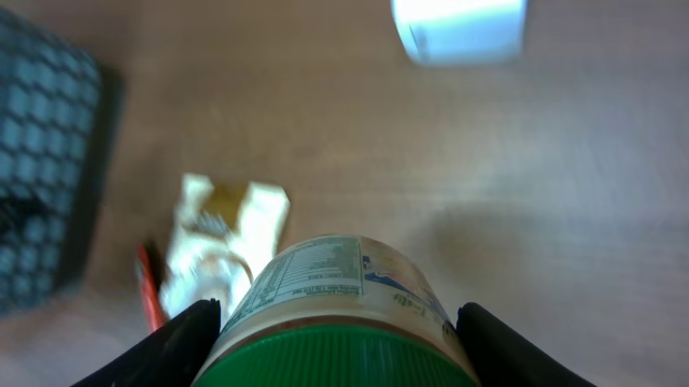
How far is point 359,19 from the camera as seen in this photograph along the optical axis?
1.116 feet

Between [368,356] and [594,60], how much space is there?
287 mm

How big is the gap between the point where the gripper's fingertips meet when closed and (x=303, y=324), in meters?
0.026

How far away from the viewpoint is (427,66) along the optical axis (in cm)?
30.5

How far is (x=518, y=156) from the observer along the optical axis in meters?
0.267

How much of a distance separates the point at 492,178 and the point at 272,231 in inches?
7.93

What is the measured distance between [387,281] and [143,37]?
0.550 meters

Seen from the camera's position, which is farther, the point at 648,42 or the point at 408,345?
the point at 648,42

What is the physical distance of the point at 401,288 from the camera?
0.088 meters

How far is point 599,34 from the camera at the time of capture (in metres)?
0.252

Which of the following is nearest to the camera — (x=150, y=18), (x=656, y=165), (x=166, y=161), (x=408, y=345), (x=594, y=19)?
(x=408, y=345)

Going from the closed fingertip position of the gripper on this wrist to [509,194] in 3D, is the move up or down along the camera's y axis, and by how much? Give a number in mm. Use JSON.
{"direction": "up", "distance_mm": 33}

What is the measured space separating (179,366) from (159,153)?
1.426 ft

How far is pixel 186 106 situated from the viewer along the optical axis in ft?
1.425

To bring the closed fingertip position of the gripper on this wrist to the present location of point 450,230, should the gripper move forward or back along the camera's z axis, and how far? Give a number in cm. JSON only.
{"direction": "forward", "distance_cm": 18.8}

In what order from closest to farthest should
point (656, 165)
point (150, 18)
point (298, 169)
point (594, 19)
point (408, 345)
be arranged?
1. point (408, 345)
2. point (656, 165)
3. point (594, 19)
4. point (298, 169)
5. point (150, 18)

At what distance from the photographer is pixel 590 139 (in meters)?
0.247

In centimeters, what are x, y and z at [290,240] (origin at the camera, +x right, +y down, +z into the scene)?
(-5.1, 4.8, 34.8)

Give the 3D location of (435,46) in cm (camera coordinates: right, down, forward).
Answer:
(7.5, -11.7, 27.9)

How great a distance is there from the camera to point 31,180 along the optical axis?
0.401 metres

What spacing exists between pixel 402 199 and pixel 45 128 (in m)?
0.428

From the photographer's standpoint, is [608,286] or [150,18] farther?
[150,18]

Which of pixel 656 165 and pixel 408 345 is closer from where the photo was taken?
pixel 408 345

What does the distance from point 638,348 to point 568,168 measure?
12.5cm

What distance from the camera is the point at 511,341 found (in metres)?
0.070

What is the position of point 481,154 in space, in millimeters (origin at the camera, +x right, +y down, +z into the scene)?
(112, -30, 279)

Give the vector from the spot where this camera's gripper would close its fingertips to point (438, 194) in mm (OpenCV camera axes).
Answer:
(81, -33, 195)
